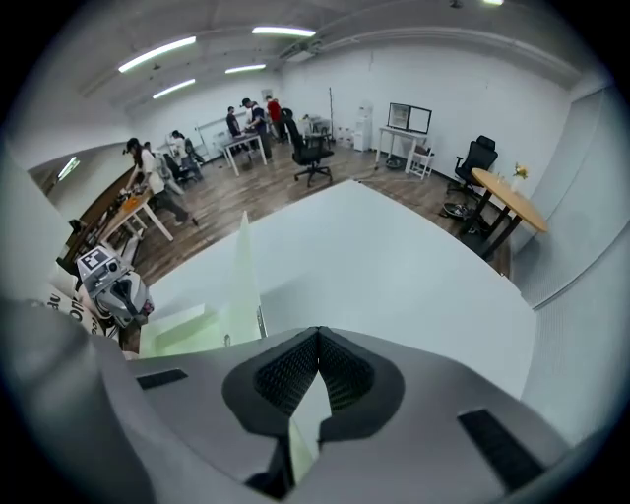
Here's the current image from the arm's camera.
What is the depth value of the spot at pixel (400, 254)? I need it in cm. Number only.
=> 40.5
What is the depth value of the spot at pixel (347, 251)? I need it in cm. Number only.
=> 42.1
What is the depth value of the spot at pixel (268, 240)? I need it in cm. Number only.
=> 45.7
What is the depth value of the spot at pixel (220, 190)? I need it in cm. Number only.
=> 246.9
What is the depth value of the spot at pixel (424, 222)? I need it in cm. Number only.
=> 48.6
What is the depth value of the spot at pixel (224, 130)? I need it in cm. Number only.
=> 391.1
